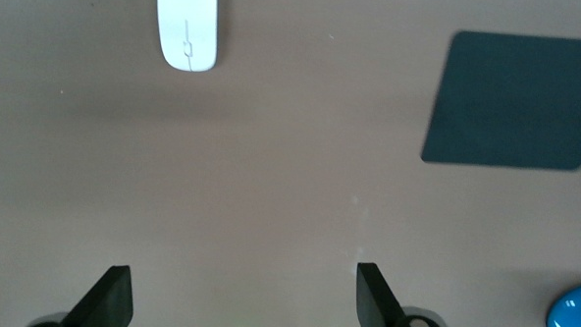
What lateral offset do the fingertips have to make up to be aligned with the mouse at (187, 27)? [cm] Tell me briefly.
Maybe 7 cm left.

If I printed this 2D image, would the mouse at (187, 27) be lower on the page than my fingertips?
No.

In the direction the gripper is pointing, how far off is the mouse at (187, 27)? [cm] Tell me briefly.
About 24 cm along the axis.

